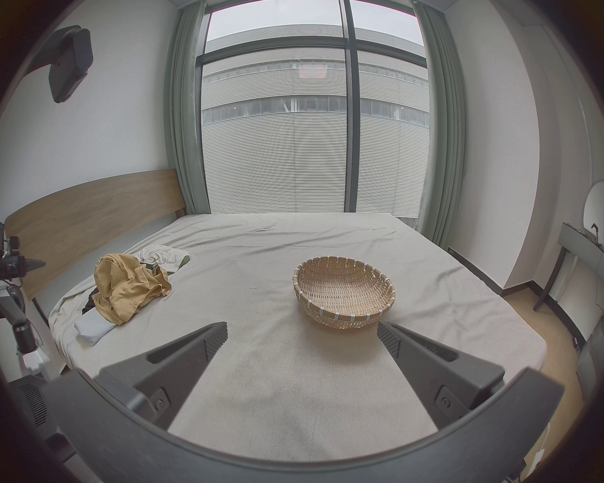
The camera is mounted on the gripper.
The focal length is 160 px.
The point at <249, 144> — depth, in m? Tell me briefly. -> The distance from the camera to the point at <249, 144> is 1.29 m.
The point at <318, 217> is how far from the camera, in m? Tell me briefly. -> Measured from the camera, the point at <318, 217> is 1.25 m away.
How far away does the point at <314, 144> sit from the point where this was shot, in m? Tell me briefly. -> Along the camera's viewing axis, the point at <314, 144> is 1.29 m out.
What is the distance between the camera and the point at <344, 128>, in m? Tell me briefly. -> The camera sees the point at <344, 128> at a depth of 1.23 m.
